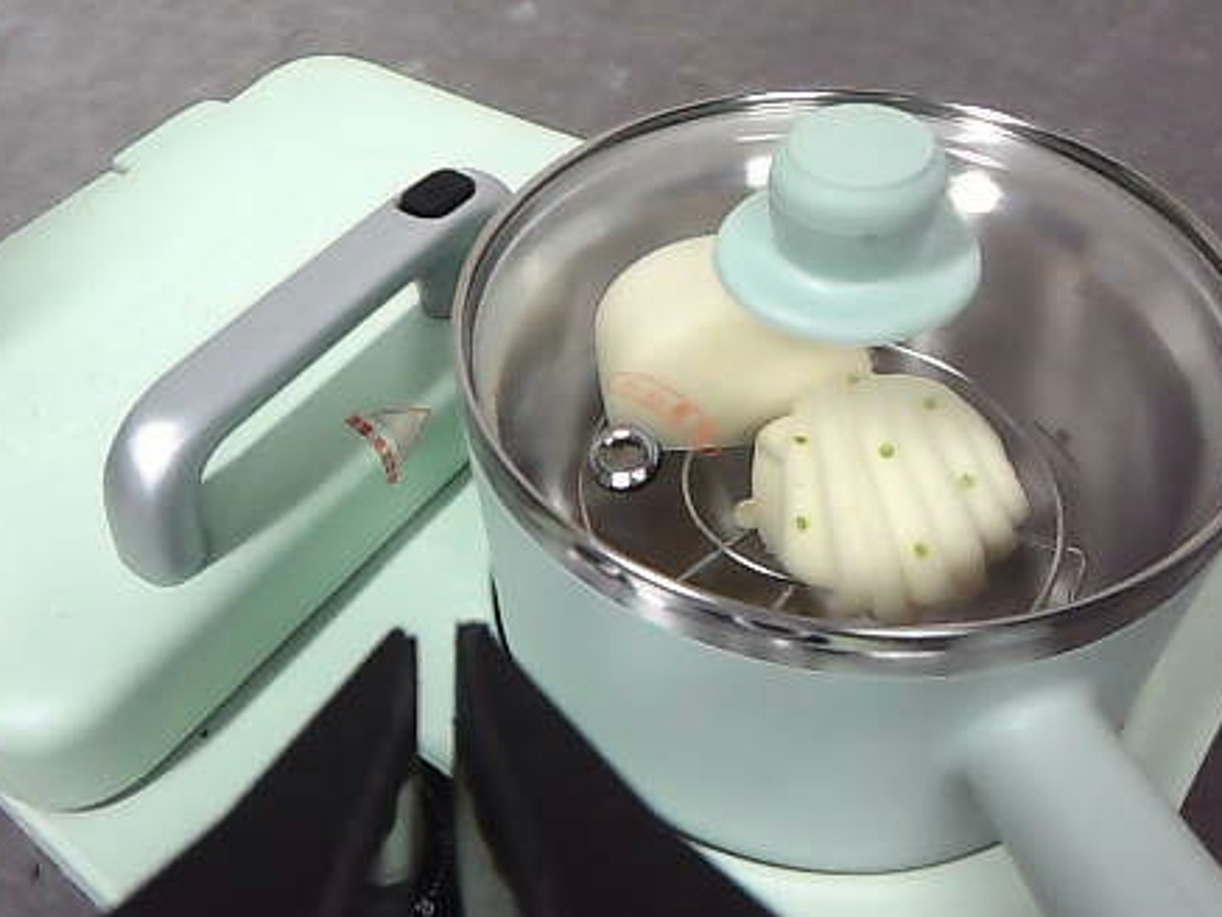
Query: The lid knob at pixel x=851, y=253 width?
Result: The width of the lid knob at pixel x=851, y=253 is 4 cm.
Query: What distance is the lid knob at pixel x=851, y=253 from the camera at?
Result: The depth of the lid knob at pixel x=851, y=253 is 23 cm.
